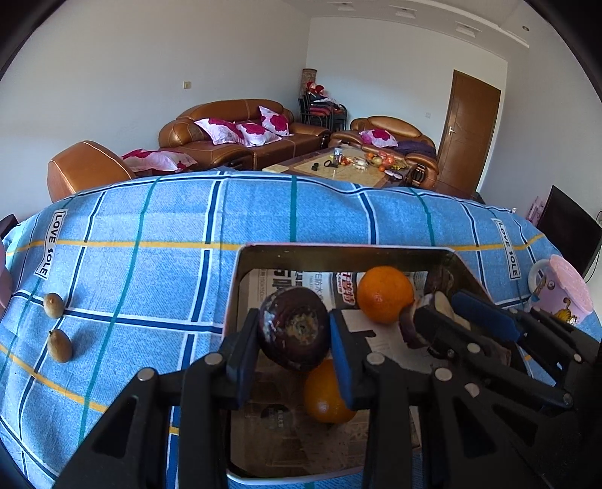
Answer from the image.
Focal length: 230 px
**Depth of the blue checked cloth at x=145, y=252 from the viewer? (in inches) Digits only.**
7.5

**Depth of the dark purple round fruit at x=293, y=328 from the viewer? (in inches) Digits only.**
3.9

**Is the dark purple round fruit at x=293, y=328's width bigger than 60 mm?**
No.

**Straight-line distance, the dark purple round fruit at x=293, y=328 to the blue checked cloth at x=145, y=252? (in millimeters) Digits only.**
174

